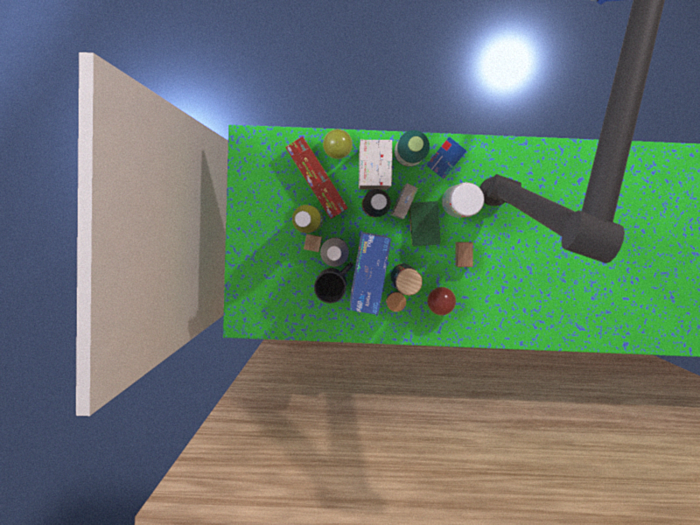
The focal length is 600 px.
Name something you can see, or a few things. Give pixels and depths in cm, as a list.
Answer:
- box [404, 201]: 134.2 cm
- sponge [424, 223]: 140.5 cm
- bottle [376, 203]: 119.7 cm

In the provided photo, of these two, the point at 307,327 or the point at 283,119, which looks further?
the point at 283,119

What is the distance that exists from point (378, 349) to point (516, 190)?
1125 millimetres

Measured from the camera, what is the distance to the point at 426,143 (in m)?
1.302

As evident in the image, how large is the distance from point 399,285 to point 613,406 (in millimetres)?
727

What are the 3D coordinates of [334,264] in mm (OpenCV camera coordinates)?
(-34, 5, 1343)

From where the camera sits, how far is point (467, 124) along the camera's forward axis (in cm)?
221.0

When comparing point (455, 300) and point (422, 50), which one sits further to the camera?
point (422, 50)

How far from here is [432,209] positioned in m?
1.403

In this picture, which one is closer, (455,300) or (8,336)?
(455,300)

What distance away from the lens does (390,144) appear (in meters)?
1.253

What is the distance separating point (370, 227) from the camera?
1.431m

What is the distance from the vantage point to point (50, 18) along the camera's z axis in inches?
86.03

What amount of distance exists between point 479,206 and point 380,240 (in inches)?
9.68

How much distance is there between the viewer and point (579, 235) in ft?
2.427

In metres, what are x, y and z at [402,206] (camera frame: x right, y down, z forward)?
(0.116, -0.123, 1.343)

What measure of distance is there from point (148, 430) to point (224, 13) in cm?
156.9

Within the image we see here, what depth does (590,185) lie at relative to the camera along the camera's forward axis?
77.5 cm
